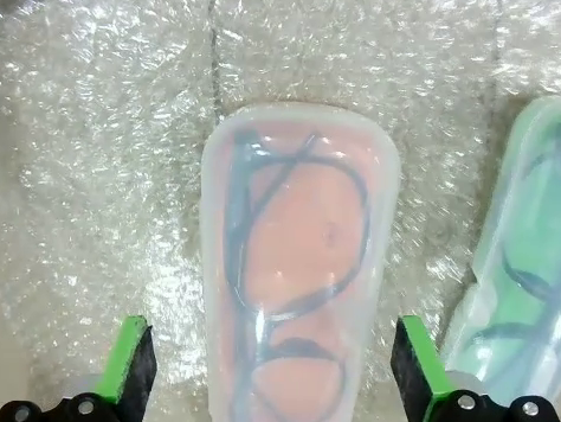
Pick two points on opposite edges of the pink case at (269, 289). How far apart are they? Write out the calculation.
Real span ≈ 7.0 cm
Endpoints: (203, 288), (377, 293)
Span in the image = √((377 − 203)² + (293 − 288)²) = 174 px
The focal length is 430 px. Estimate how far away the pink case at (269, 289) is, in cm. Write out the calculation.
Distance = focal length × real span / span in the image = 430 × 7.0 / 174 = 17.3 cm
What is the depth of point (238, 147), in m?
0.147
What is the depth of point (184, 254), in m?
0.164
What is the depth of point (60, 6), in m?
0.122
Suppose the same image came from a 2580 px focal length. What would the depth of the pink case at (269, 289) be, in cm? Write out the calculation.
Distance = focal length × real span / span in the image = 2580 × 7.0 / 174 = 103.8 cm
